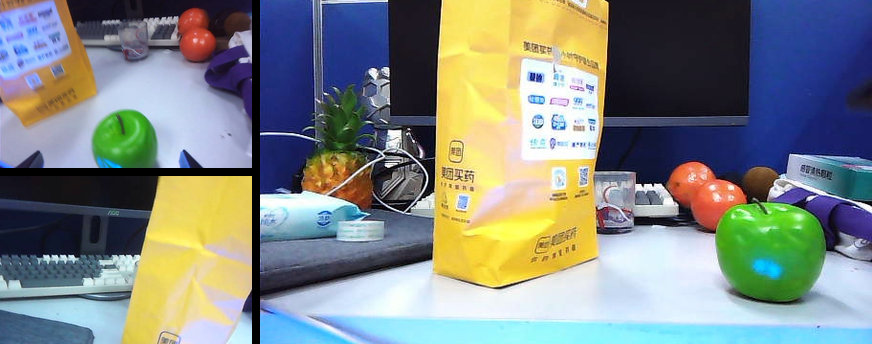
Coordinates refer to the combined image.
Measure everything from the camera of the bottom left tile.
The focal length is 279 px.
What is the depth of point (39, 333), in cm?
41.3
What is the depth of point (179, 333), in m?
0.255
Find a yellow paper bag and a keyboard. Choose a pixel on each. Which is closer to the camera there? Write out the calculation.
Yellow paper bag: at (203, 286), depth ≈ 23.6 cm
Keyboard: at (55, 273), depth ≈ 58.2 cm
Compare the depths: 23.6 < 58.2
Closer to the camera: yellow paper bag
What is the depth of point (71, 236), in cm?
69.4
